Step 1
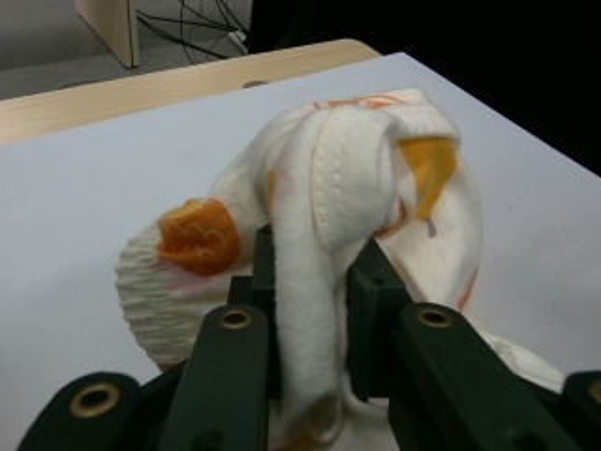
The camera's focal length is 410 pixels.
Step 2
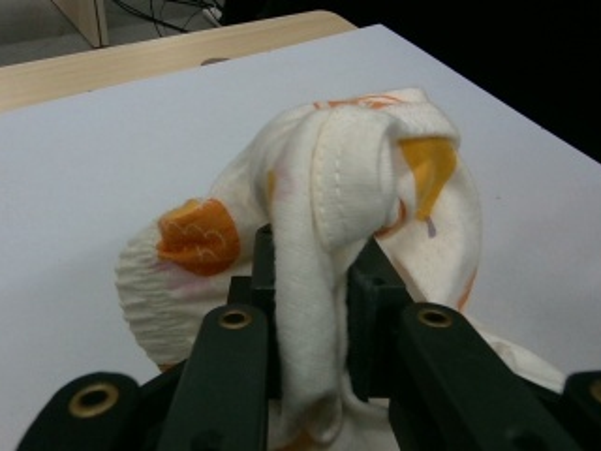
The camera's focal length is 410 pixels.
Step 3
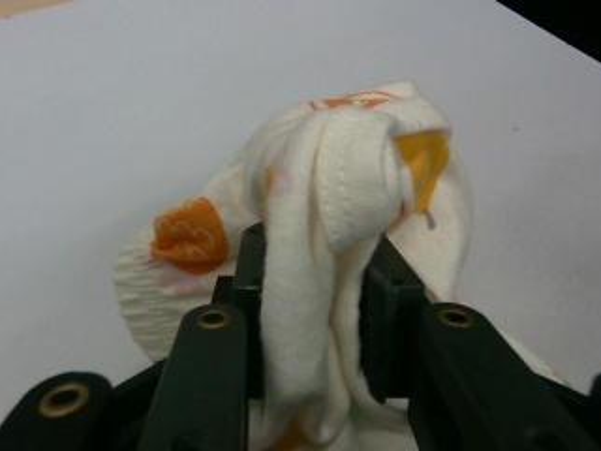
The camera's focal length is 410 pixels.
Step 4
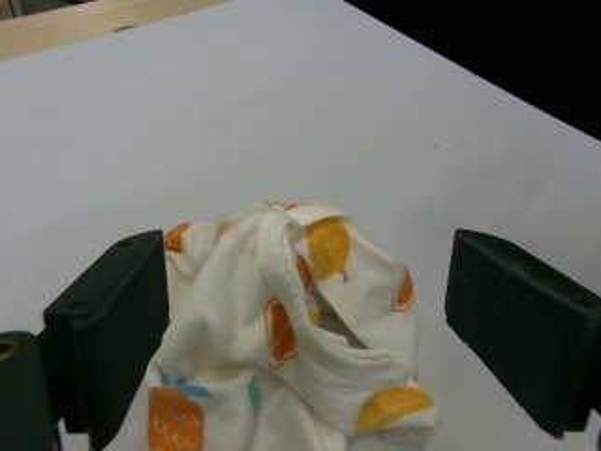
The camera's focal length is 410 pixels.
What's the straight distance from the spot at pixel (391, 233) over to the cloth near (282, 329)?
My estimate is 141 mm.
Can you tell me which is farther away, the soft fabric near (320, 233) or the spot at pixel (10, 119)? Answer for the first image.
The spot at pixel (10, 119) is deeper.
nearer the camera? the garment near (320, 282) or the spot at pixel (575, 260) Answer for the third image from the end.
I'd say the garment near (320, 282).
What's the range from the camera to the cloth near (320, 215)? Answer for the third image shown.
It's roughly 82 mm from the lens.
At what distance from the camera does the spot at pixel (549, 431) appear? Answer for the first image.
Looks like 49 mm.
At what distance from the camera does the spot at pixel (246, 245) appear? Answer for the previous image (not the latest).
About 101 mm.
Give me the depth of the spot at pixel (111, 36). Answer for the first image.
Approximately 1681 mm.
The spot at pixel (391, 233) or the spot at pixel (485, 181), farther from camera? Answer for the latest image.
It would be the spot at pixel (485, 181).
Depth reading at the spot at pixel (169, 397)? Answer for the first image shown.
Estimated at 67 mm.
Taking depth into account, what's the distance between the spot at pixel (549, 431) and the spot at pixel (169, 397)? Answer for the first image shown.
Roughly 54 mm in a straight line.
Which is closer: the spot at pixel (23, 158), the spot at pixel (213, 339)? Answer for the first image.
The closer one is the spot at pixel (213, 339).
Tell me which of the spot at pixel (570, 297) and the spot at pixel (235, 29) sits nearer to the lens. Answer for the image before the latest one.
The spot at pixel (570, 297) is nearer.
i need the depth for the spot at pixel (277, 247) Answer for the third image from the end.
It's 84 mm away.
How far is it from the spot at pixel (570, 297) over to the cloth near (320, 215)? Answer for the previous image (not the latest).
About 212 mm apart.
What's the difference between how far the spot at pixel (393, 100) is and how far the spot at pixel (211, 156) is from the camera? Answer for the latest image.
It's 101 mm farther away.
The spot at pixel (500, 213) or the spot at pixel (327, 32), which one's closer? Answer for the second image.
The spot at pixel (500, 213), it seems.
